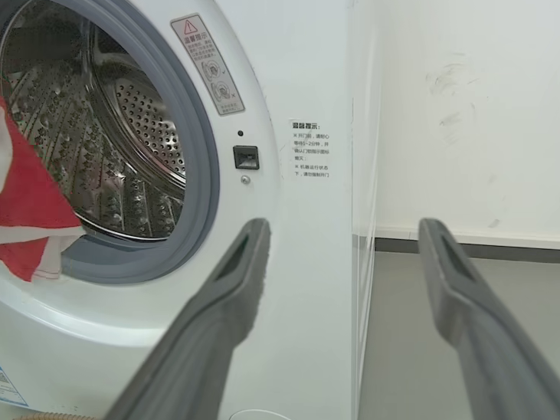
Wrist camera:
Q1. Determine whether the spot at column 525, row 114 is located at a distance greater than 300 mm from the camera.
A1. yep

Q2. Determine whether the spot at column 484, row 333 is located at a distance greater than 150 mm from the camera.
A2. nope

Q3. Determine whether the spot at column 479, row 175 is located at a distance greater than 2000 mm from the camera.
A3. nope

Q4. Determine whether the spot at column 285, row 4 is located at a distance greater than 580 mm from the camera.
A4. nope

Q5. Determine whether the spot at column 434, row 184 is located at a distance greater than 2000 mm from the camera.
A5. nope

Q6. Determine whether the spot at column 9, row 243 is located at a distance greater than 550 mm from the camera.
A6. nope

